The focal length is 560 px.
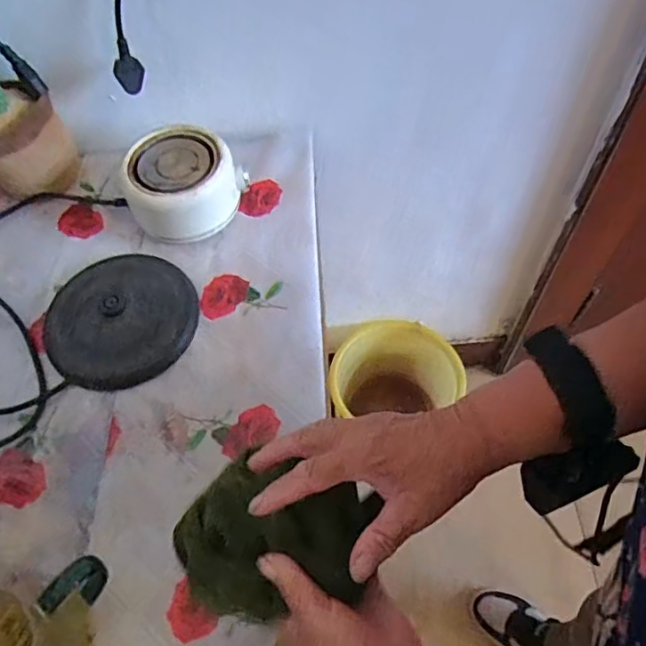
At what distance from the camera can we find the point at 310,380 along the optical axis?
1.723ft

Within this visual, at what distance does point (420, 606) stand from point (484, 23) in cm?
95.4

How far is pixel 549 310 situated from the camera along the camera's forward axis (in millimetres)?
1074

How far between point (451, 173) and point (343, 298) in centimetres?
27.7

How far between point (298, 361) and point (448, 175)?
1.484ft

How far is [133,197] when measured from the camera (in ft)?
1.887

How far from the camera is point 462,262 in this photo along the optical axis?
0.954m

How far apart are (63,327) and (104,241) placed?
124mm

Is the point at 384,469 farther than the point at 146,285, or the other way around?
the point at 146,285

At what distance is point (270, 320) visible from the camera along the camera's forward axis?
0.562m

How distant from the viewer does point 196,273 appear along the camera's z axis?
598mm

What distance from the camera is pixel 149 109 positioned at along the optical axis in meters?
0.667

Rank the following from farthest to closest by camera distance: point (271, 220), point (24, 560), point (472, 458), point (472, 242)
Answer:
point (472, 242), point (271, 220), point (24, 560), point (472, 458)

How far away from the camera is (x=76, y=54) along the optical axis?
568 mm

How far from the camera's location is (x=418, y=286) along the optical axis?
981 mm

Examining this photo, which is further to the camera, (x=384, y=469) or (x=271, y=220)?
(x=271, y=220)

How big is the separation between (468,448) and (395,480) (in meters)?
0.046

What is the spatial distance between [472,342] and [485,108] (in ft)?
1.781

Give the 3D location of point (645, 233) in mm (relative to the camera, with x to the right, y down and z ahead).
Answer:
(540, -150, 941)

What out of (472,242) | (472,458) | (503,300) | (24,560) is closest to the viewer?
(472,458)

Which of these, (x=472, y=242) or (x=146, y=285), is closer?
(x=146, y=285)

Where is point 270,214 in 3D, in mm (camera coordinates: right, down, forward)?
(-59, -121, 629)

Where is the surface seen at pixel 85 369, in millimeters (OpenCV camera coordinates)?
(-225, 44, 533)
